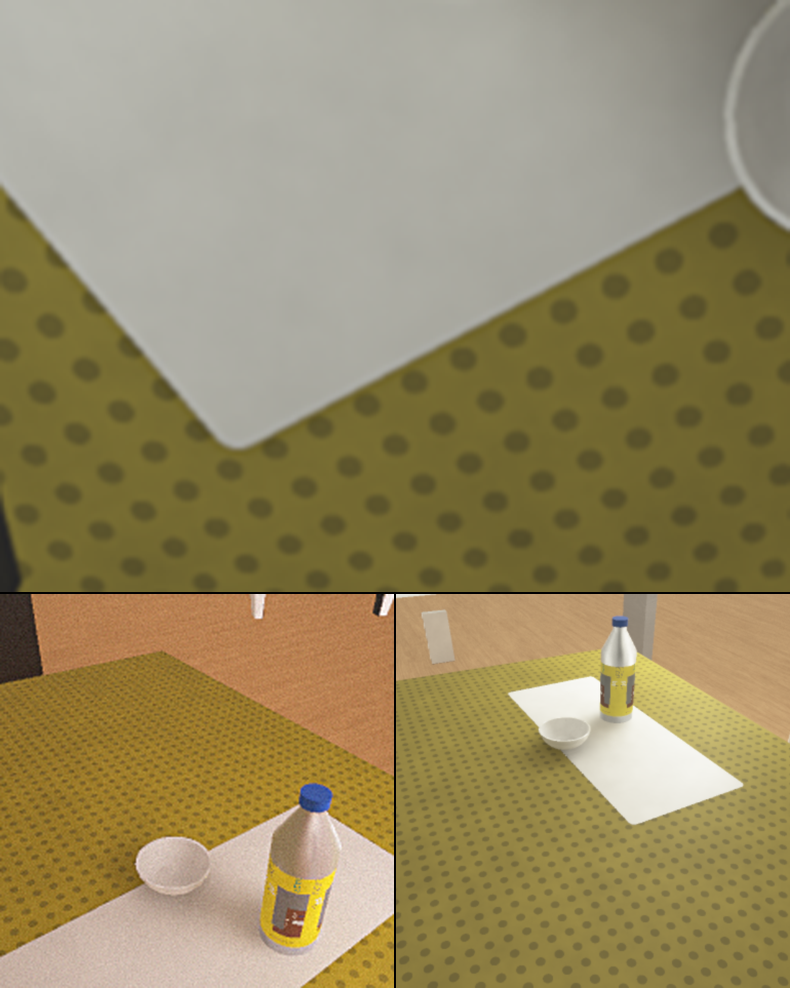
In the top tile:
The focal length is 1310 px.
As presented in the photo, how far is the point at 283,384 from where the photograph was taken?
0.517 m

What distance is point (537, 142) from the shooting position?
1.520 feet

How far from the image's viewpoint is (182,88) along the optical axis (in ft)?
1.528

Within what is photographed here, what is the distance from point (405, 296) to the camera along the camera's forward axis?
1.624ft

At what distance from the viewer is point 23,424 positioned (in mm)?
536

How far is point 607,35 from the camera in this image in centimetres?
44.4
